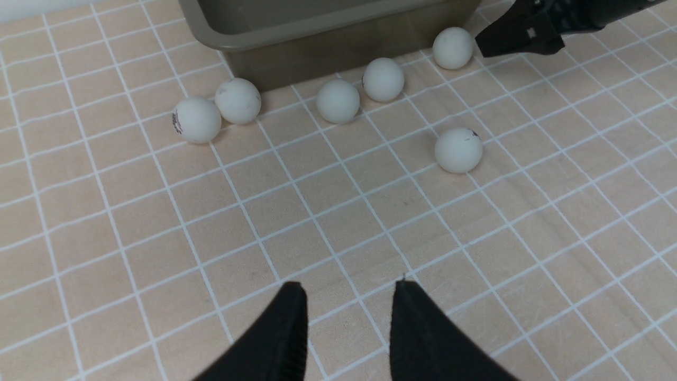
Estimate the real-world distance between the spot at pixel <294, 34> and the spot at pixel <16, 71>. Answer: About 11.2 inches, straight-line.
Estimate the real-world distance between the spot at pixel <534, 171> and the spot at pixel <606, 279>. Answer: About 4.3 inches, straight-line.
Estimate the real-world distance between the spot at pixel <173, 265> and the spot at pixel <572, 199>. Answer: About 13.3 inches, straight-line.
Depth reading at the spot at pixel <572, 199>? Answer: Estimated at 16.5 inches.
Ranking the spot at pixel <294, 34> and the spot at pixel <31, 53> by distance from the camera, which comes out farther? Answer: The spot at pixel <31, 53> is the more distant one.
From the camera's point of view, how much farther is the spot at pixel <16, 71> than the spot at pixel <173, 265>? Answer: My estimate is 3.6 inches.
If I'm looking through this camera, how far away is the spot at pixel <606, 279>? Answer: Its depth is about 15.0 inches.
